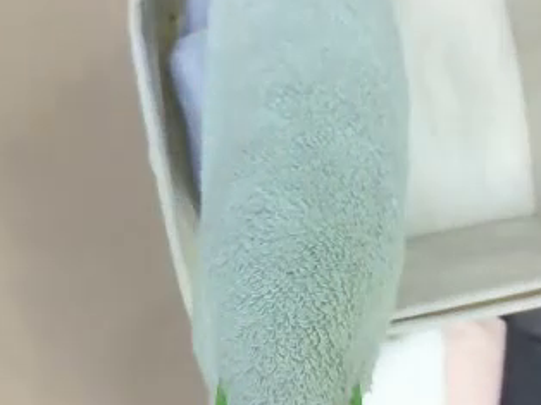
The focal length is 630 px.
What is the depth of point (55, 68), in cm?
44.4
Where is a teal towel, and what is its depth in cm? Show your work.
Position in the image: (304, 99)
Edge pixels: (201, 252), (400, 260)
Size in pixels = sqrt((400 - 201)^2 + (260 - 252)^2) = 199 px
True size: about 4.7 cm
Distance = focal length * true size / size in pixels = 630 * 4.7 / 199 = 14.9 cm
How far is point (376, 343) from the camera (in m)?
0.135
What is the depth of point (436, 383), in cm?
36.1
